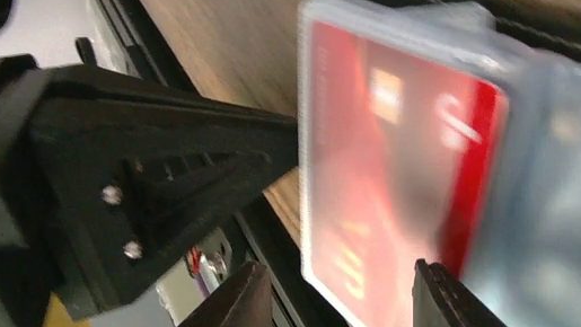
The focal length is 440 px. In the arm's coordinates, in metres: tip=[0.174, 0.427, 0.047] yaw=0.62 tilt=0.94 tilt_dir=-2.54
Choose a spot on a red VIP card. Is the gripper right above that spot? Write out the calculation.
Red VIP card: pixel (406, 129)
Spot straight below the gripper: (403, 256)
Error right in the image ≈ -0.001 m
Error up in the image ≈ 0.034 m
Image right, in the arm's axes = (cos(yaw), sin(yaw)) = (cos(0.62), sin(0.62)) = (0.814, 0.581)
Image up, in the arm's axes = (-sin(yaw), cos(yaw)) = (-0.581, 0.814)
Move = error right · image right + error up · image up = -0.001 · (0.814, 0.581) + 0.034 · (-0.581, 0.814) = (-0.021, 0.027) m
Target = tip + move = (0.174, 0.427) + (-0.021, 0.027) = (0.153, 0.454) m
Length of the move = √((-0.021)² + 0.027²) = 0.034 m
Lined up (within 0.02 m)? 0.034 ≥ 0.02, so no
